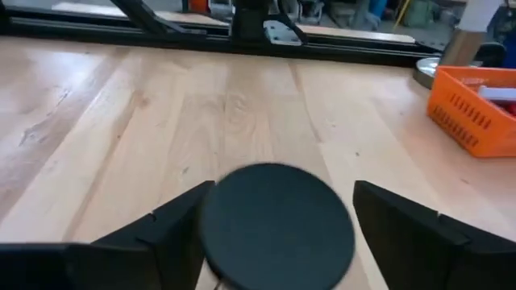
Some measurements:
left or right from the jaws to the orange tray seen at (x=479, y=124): right
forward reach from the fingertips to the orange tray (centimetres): 16
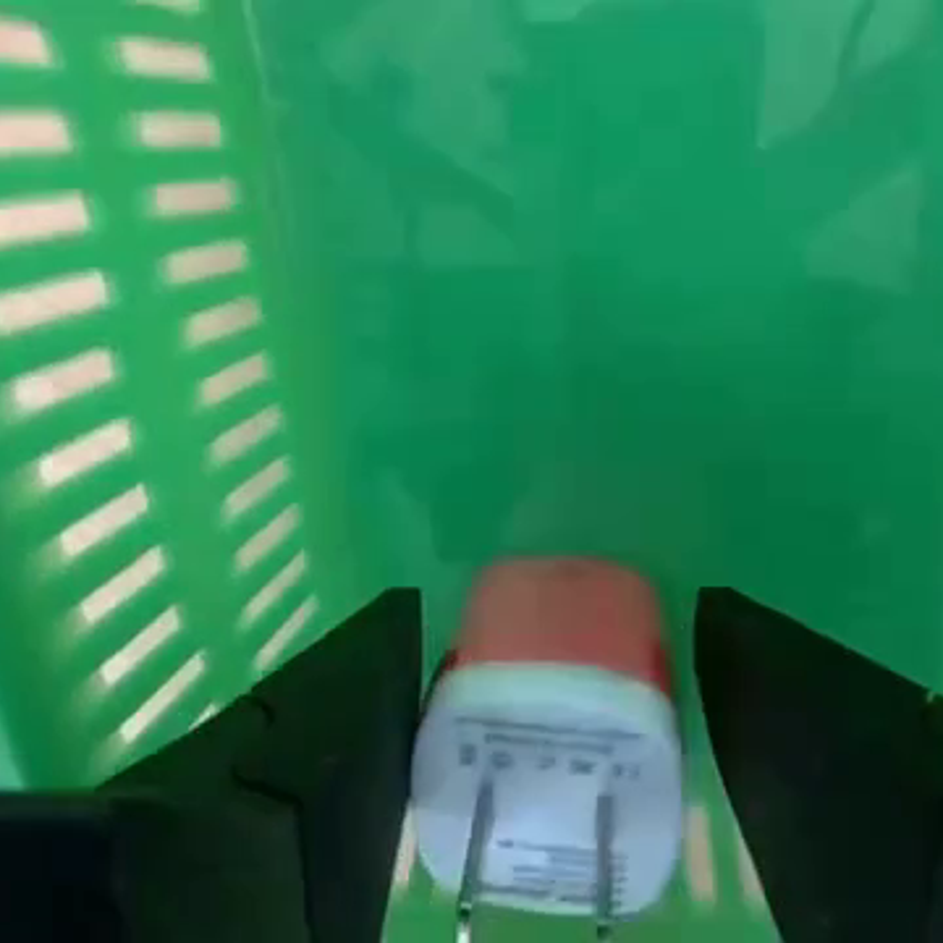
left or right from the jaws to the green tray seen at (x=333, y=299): left
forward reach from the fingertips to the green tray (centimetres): 2
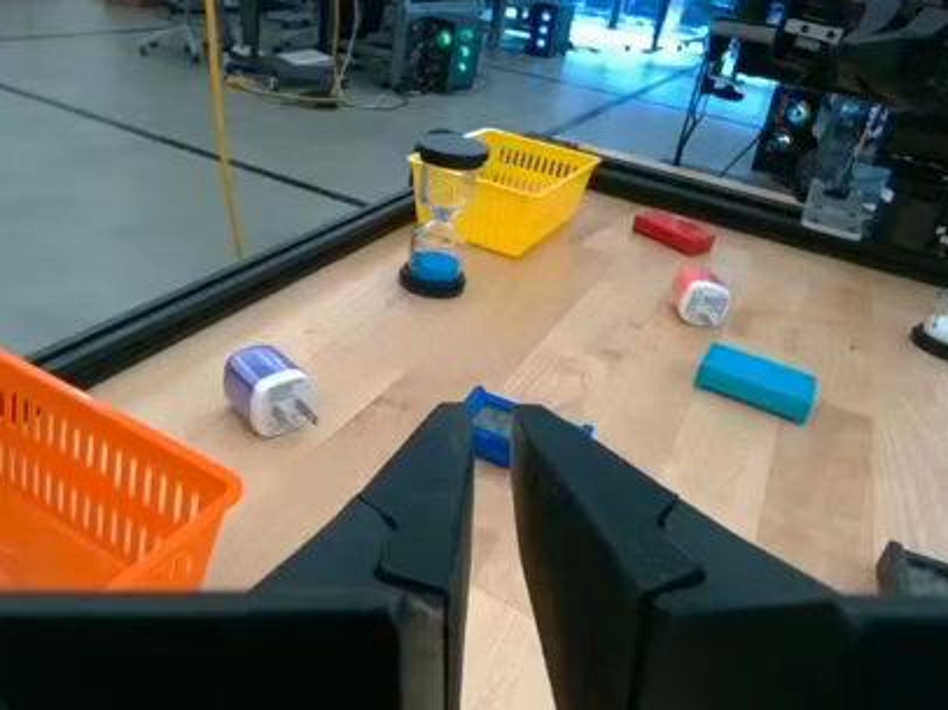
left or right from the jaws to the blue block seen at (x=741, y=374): right
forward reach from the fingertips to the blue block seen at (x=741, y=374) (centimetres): 29
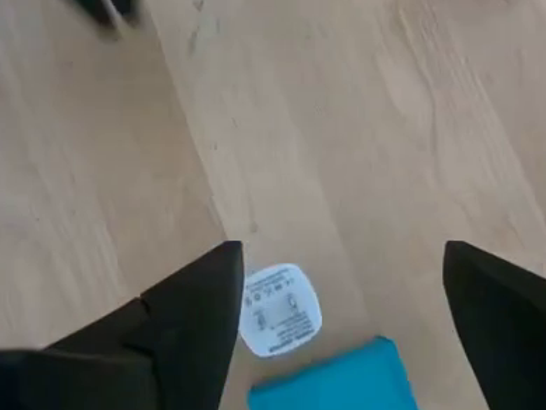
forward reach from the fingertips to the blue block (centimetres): 4
